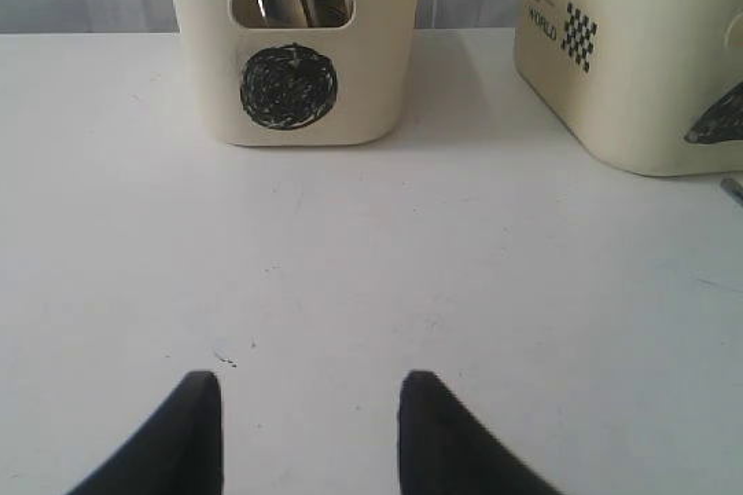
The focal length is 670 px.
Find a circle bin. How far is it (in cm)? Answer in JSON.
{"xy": [273, 87], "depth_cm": 45.8}
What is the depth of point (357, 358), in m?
0.33
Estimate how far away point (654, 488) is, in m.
0.27
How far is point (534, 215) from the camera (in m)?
0.43
